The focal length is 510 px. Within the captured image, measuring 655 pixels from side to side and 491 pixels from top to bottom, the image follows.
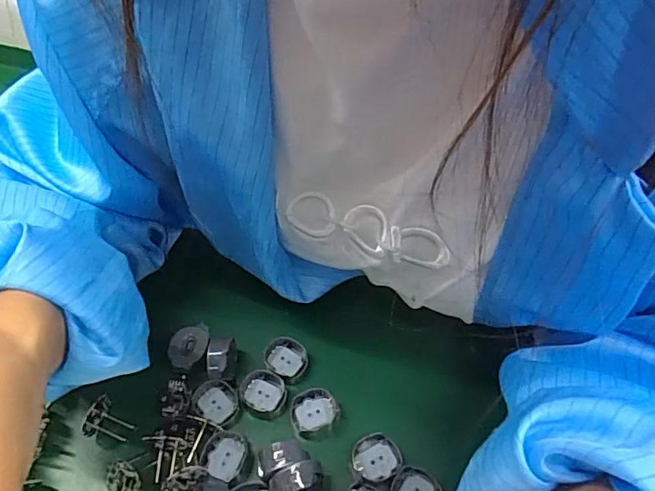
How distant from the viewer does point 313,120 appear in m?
0.22

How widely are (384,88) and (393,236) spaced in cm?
7.0

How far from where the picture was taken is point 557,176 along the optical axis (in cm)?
16.4

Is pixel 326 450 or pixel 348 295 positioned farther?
pixel 348 295

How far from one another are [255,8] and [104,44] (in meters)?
0.09

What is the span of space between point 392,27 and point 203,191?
0.15m

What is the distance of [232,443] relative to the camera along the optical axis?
292 mm

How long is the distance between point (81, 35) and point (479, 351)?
0.965 ft

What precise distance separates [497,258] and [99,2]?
21.1 cm

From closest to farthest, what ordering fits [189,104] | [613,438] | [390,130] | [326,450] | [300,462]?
[613,438] < [390,130] < [189,104] < [300,462] < [326,450]

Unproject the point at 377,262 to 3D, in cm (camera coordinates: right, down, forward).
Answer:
(2.5, 0.8, 25.6)

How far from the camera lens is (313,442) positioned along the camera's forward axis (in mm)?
301

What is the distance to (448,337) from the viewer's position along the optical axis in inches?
13.74

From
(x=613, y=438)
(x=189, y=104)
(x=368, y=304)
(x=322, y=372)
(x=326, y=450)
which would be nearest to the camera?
(x=613, y=438)

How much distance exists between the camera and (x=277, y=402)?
1.014 feet

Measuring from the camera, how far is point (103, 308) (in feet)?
0.72

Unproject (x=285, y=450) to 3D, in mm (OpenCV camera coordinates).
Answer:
(-23, 111, 275)

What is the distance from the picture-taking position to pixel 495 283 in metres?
0.23

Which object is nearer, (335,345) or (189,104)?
(189,104)

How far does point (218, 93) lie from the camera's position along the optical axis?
0.728ft

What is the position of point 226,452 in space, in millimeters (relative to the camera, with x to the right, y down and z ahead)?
(-58, 119, 289)

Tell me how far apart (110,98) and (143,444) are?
0.640 ft

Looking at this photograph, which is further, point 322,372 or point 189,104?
point 322,372
